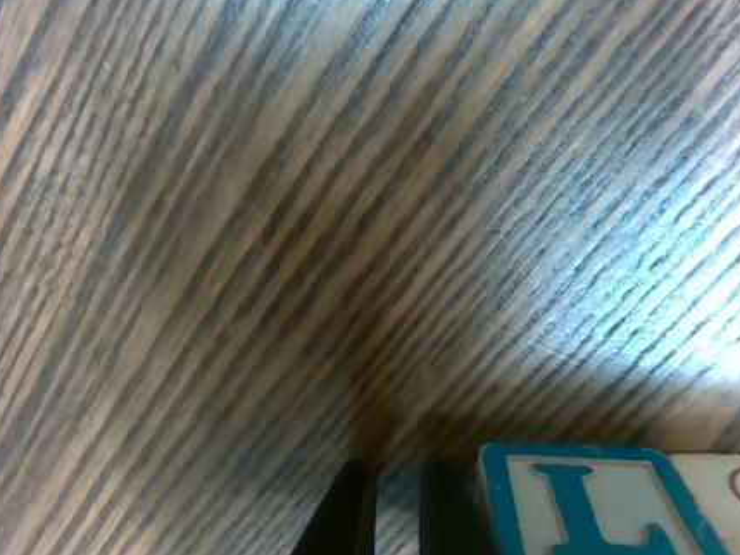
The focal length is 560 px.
**Question:** What's the camera's distance to pixel (376, 454) (cm)?
**Answer:** 9.4

**Question:** What's the camera's distance to pixel (176, 66) (cm)?
**Answer:** 7.6

**Question:** What's the camera's distance to pixel (595, 361) (cm)?
**Answer:** 8.5

**Question:** What's the camera's distance to pixel (535, 393) (cm)?
**Answer:** 8.8

**Question:** What's the camera's distance to pixel (278, 145) (cm)?
**Answer:** 7.8

**Question:** What's the camera's distance to pixel (582, 481) (cm)?
**Answer:** 7.8

**Question:** Let me know the depth of pixel (673, 383). Report lengths in cm.
**Answer:** 8.5

**Question:** Say how far pixel (673, 383) is from pixel (278, 145). Report lengths in cm.
**Answer:** 6.9

